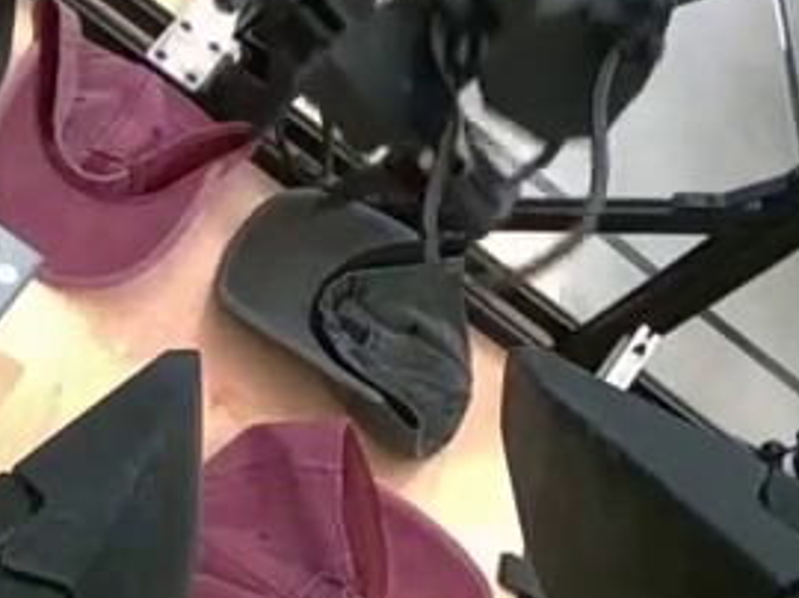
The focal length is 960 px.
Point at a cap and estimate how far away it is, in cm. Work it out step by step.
Position in the image: (332, 288)
Endpoints: (254, 211), (469, 398)
Apparent size = √((469 - 254)² + (398 - 211)²) = 285 px
True size ≈ 21.3 cm
Distance from the camera = focal length × true size / apparent size = 960 × 21.3 / 285 = 71.7 cm
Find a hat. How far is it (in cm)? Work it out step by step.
Position in the image: (110, 149)
Endpoints: (3, 107), (183, 226)
Apparent size = √((183 - 3)² + (226 - 107)²) = 216 px
True size ≈ 15.0 cm
Distance from the camera = focal length × true size / apparent size = 960 × 15.0 / 216 = 66.7 cm
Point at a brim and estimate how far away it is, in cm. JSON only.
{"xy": [96, 235], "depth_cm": 64.1}
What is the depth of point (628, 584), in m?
0.077
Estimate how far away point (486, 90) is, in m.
0.385
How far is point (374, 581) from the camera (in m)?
0.581
